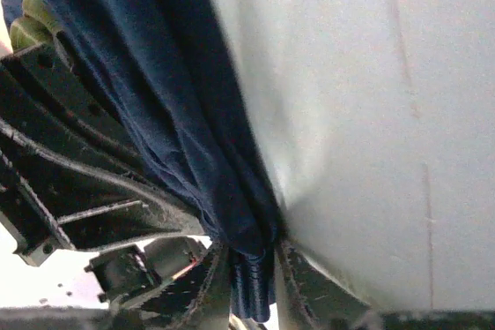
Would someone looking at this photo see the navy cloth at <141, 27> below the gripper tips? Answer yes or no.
No.
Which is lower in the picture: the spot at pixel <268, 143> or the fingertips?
The fingertips.
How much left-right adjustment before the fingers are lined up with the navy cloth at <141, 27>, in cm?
left 2.9
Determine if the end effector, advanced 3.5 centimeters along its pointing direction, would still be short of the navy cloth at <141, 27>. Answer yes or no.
No.
